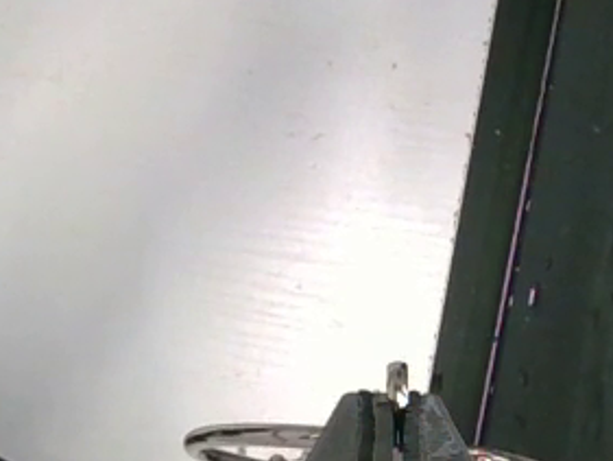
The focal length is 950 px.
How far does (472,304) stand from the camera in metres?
0.412

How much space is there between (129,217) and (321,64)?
110mm

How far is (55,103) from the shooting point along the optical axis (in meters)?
0.441

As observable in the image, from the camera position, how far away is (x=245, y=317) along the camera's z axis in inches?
16.34

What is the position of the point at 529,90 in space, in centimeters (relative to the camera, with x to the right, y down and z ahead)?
(10.3, -6.4, 43.1)

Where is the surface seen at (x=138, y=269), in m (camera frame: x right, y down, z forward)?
(-0.072, 0.018, 0.422)

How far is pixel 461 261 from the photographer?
41.6 cm

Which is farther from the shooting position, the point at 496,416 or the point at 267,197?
the point at 267,197

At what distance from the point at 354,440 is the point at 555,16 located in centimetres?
36.3

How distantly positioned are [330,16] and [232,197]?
0.095 m

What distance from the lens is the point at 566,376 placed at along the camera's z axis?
402mm

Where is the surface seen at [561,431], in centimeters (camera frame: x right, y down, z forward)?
(11.1, 8.7, 39.7)

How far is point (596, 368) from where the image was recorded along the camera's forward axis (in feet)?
1.318

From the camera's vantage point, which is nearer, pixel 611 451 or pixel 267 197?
pixel 611 451

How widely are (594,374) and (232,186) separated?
180 millimetres

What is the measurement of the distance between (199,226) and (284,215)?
37 millimetres

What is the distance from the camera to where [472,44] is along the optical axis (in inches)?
17.17

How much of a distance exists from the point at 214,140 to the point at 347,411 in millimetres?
314

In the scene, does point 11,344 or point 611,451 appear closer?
point 611,451

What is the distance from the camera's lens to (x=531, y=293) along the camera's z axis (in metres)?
0.411

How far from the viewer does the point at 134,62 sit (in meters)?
0.443
